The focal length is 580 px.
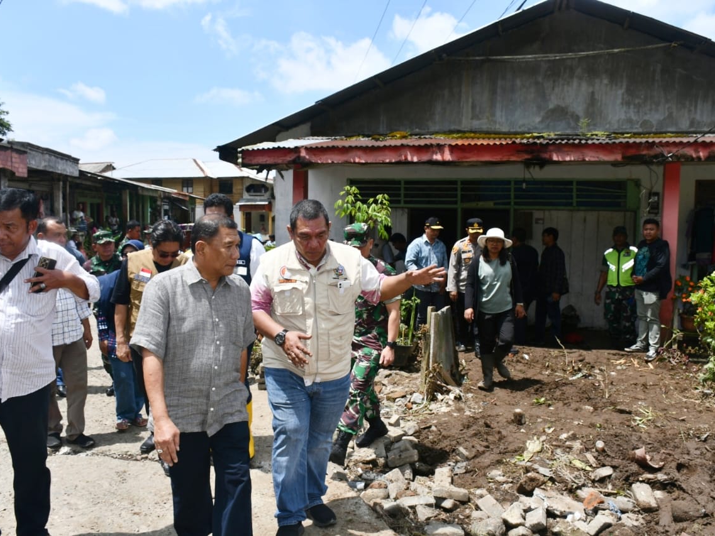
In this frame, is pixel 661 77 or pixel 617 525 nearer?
pixel 617 525

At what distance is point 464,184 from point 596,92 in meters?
3.11

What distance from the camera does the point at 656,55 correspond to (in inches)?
403

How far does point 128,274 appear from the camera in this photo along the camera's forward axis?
4266mm

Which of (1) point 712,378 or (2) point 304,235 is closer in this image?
(2) point 304,235

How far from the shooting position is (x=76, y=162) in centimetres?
1398

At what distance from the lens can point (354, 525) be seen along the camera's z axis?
3463mm

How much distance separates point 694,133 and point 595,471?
7.94 metres

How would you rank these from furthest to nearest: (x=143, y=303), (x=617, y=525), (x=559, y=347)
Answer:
1. (x=559, y=347)
2. (x=617, y=525)
3. (x=143, y=303)

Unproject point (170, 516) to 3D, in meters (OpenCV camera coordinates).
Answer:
(-1.16, 1.55, 3.63)

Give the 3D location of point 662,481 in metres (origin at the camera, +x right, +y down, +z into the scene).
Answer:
(2.27, 1.59, 4.30)

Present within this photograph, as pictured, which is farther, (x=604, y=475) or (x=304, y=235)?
(x=604, y=475)

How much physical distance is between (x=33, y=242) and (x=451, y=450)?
11.3 feet

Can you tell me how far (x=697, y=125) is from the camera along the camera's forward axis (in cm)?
1018

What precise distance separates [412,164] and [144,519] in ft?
23.1

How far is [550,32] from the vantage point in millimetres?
10562

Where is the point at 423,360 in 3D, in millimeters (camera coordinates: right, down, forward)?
(702, 990, 6168)

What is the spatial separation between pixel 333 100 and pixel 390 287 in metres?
8.28

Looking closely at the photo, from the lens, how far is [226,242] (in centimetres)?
270

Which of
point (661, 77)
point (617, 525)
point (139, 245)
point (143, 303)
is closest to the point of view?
point (143, 303)

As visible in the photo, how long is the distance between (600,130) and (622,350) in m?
4.37

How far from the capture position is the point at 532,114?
10.6 meters

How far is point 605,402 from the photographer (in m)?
5.89
